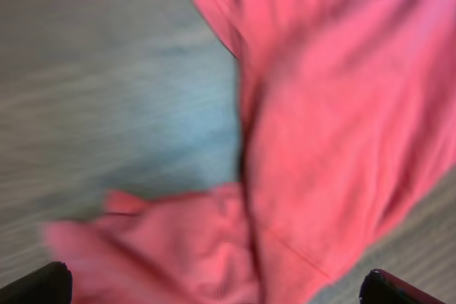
Operator: Is the red cloth at (380,80) on the gripper's right or left side?
(A) right (B) left
Robot: A
Operator: Determine the axial distance between the fingertips and the red cloth at (380,80).
(A) 2 inches (B) 3 inches (C) 6 inches
Robot: C
